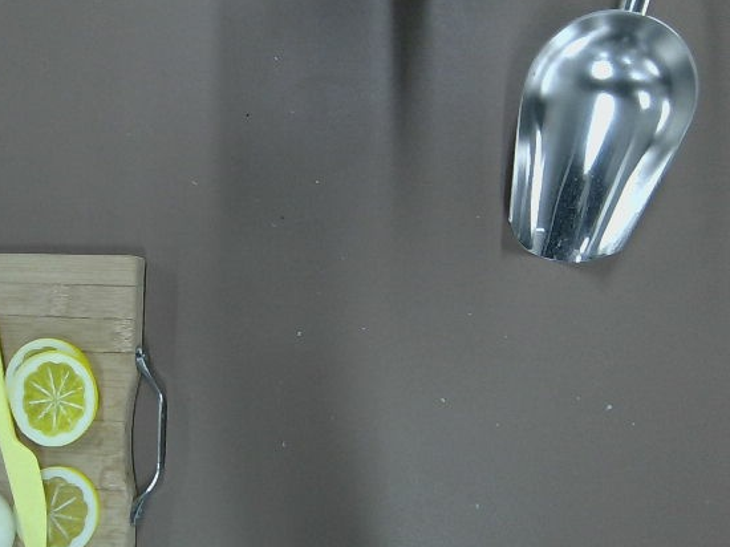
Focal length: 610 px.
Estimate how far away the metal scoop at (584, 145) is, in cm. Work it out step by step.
Physical size ≈ 15.4 cm
Edge pixels: (532, 251), (649, 17)
Size in the image = √((649 - 532)² + (251 - 17)²) = 262 px
Depth = focal length · physical size / size in the image = 610 · 15.4 / 262 = 35.9 cm
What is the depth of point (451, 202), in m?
0.406
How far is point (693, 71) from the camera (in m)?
0.361
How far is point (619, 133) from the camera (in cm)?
37.0
